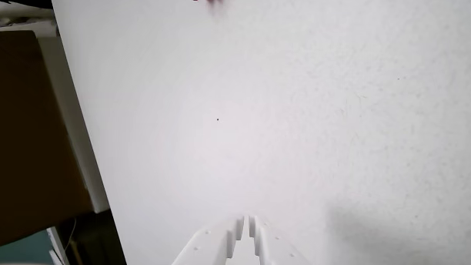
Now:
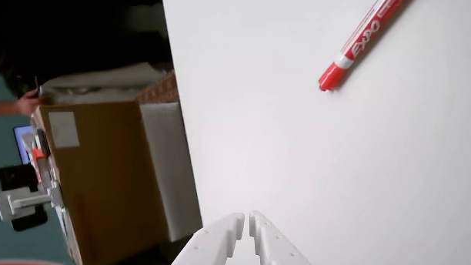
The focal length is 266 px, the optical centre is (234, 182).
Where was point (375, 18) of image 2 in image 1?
out of view
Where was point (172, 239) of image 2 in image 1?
[96, 210]
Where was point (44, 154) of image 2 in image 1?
out of view
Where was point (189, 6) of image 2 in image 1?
out of view
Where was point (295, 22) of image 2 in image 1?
out of view
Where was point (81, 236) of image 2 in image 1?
out of view
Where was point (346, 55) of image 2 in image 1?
out of view
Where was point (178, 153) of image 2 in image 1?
hidden
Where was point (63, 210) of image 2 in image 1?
out of view
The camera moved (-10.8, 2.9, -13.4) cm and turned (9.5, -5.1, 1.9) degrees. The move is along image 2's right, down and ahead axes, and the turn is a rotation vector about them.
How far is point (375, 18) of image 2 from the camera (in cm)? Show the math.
Match in image 1: out of view, so can't triangulate
Depth ~ 21.3 cm
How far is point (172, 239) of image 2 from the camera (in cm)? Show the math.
Match in image 1: (96, 210)
Lens distortion: small
With the camera's turn undone = (96, 210) rotated by (-9.5, 5.1, -1.9) degrees = (123, 258)
Shift in x = 123 - 172 = -49 px
Pixels from centre = 123 - 234 = -111 px
Depth = (focal length * move right - pixels from centre * move ahead) / shift = (266 * (-10.8) - (-111) * (-13.4)) / (-49) = (-2872.8 - 1487.4) / (-49) = -4360.2 / (-49) = 89.0 cm
